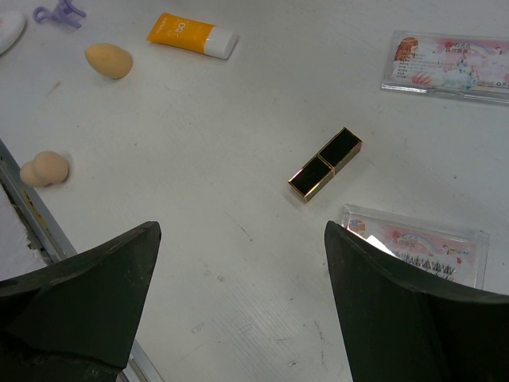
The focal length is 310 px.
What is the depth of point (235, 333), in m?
0.289
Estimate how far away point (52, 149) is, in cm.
40.2
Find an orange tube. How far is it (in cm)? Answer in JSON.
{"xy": [192, 33], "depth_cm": 36.4}
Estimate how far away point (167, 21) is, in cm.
38.3
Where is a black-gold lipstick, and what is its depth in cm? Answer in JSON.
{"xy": [326, 163], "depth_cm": 28.4}
